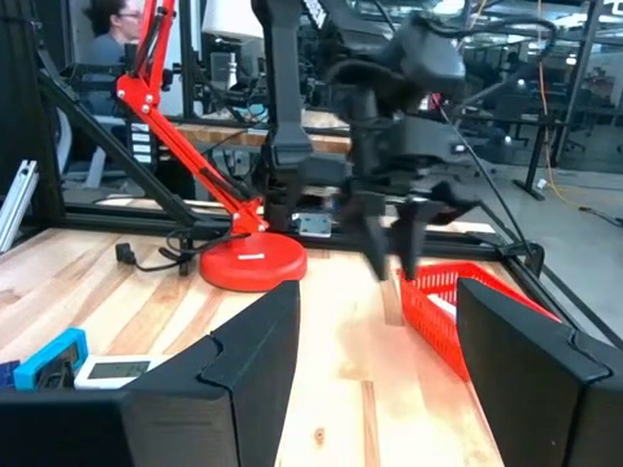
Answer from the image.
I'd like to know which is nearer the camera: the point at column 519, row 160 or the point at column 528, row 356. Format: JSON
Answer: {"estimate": "point at column 528, row 356"}
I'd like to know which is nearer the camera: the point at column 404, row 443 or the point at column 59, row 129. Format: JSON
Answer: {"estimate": "point at column 404, row 443"}
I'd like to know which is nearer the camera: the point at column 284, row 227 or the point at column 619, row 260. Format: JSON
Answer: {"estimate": "point at column 284, row 227"}
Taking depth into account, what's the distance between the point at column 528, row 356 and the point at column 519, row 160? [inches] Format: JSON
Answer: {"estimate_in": 196.4}
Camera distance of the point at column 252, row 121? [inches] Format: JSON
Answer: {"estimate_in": 69.5}
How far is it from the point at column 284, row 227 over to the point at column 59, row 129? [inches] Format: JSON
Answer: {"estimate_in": 15.9}
